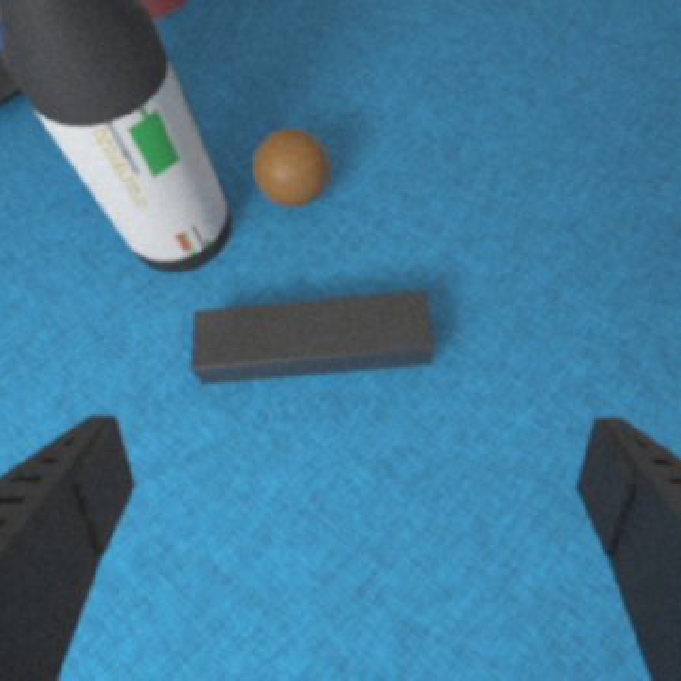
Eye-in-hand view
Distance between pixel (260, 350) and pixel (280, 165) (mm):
116
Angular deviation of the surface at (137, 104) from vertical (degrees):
0
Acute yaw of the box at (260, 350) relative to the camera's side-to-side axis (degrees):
3
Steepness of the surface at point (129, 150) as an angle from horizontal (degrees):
90
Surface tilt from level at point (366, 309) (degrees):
0
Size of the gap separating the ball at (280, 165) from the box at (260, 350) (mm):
74
